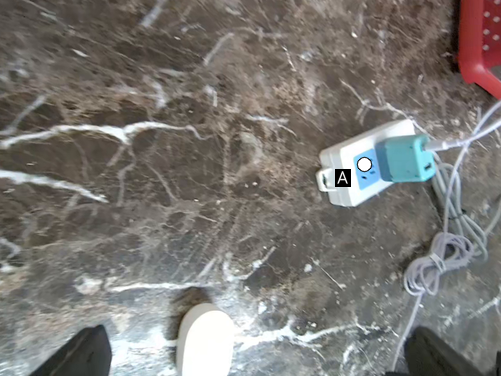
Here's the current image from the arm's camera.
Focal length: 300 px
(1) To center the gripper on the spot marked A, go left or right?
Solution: right
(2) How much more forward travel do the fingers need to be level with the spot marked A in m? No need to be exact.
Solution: approximately 0.22 m
